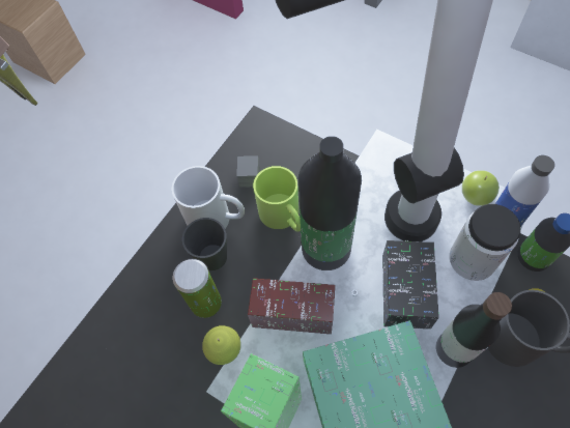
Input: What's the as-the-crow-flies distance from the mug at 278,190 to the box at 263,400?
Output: Roughly 42.9 centimeters.
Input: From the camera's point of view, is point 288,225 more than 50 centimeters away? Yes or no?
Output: Yes.
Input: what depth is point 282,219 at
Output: Roughly 93.3 centimeters.
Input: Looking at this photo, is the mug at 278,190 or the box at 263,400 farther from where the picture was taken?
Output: The mug.
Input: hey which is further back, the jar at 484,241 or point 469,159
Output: Point 469,159.
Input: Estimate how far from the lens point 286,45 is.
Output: Roughly 236.5 centimeters.
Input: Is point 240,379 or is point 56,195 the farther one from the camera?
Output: Point 56,195.
